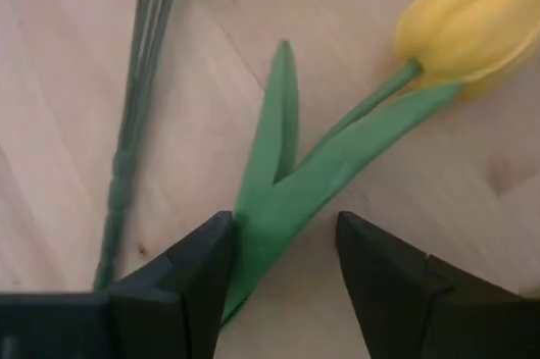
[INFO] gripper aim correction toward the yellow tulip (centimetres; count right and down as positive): +4.5, -5.9
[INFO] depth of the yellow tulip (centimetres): 8.3
